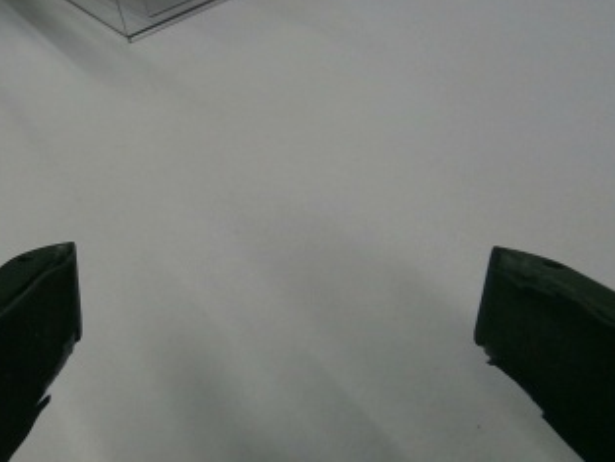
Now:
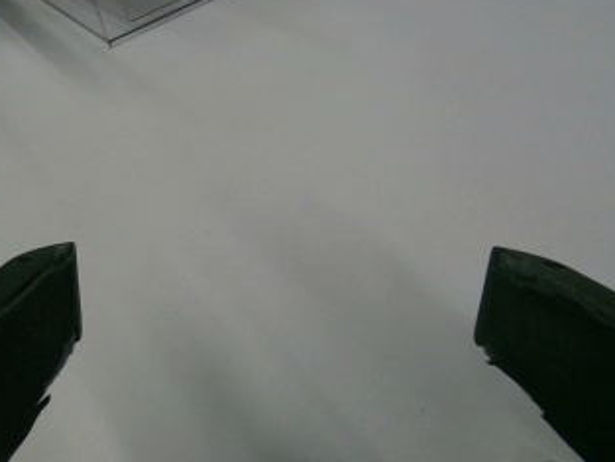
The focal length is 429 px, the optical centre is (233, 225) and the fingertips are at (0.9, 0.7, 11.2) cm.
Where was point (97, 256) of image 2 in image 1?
[102, 255]
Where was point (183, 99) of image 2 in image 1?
[205, 95]
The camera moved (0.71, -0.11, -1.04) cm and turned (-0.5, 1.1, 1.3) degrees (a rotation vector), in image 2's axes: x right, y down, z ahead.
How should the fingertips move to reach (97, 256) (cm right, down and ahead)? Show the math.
Match in image 1: (102, 255)
Lens distortion: small
With the camera's turn undone = (102, 255) rotated by (0.5, -1.1, -1.3) degrees = (94, 254)
Disparity in x = 94 - 97 = -3 px, too small to triangulate
Estimated depth ≈ 19.3 cm
Right of the camera = (x - centre x) · depth / focal length = (97 - 233) · 19.3 / 429 = -6.1 cm
Down from the camera = (y - centre y) · depth / focal length = (256 - 225) · 19.3 / 429 = 1.4 cm
Offset = (right, down, depth) - fingertips = (-6.1, 1.4, 19.3) - (0.9, 0.7, 11.2) = (-7.0, 0.7, 8.1) cm
Is that point where the fingertips would close? no
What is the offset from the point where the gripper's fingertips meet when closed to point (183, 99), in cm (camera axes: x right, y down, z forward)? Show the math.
Match in image 1: (205, 95)
Lens distortion: small, but the parallax is too slight for a reliable depth
Estimated depth ≈ 26.3 cm
Right of the camera = (x - centre x) · depth / focal length = (183 - 233) · 26.3 / 429 = -3.1 cm
Down from the camera = (y - centre y) · depth / focal length = (99 - 225) · 26.3 / 429 = -7.7 cm
Offset = (right, down, depth) - fingertips = (-3.1, -7.7, 26.3) - (0.9, 0.7, 11.2) = (-4.0, -8.4, 15.1) cm
Is that point where the fingertips would close? no
